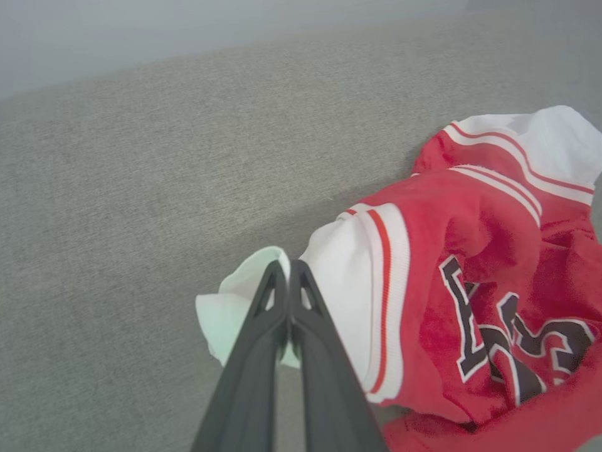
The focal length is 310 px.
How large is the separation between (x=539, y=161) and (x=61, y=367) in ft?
1.293

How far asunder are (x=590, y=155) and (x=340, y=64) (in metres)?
0.242

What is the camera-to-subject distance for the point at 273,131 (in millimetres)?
272

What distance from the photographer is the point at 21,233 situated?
0.217 m

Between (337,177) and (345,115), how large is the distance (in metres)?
0.070

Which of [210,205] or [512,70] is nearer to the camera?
[210,205]

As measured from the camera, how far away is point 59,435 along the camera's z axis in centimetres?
18.1

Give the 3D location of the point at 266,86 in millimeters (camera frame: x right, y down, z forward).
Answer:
(-33, -137, 295)

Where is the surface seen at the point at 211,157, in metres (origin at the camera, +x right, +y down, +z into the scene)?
(-0.074, -0.058, 0.254)

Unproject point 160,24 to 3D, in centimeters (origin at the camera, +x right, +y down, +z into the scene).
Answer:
(-18.7, -26.7, 38.9)

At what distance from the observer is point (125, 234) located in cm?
22.3

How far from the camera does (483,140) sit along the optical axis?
0.262 metres

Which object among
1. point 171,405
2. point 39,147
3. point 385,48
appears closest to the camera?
point 171,405

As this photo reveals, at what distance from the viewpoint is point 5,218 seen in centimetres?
22.0

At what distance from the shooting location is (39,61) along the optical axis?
0.362m

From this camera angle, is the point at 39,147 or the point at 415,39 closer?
the point at 39,147

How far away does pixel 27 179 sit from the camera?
0.233m

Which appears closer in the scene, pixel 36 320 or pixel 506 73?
pixel 36 320

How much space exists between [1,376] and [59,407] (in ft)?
0.147

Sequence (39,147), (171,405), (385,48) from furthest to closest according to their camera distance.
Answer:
(385,48) → (39,147) → (171,405)

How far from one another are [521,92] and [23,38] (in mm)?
579

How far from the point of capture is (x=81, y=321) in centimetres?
20.1

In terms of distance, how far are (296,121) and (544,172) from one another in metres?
0.219
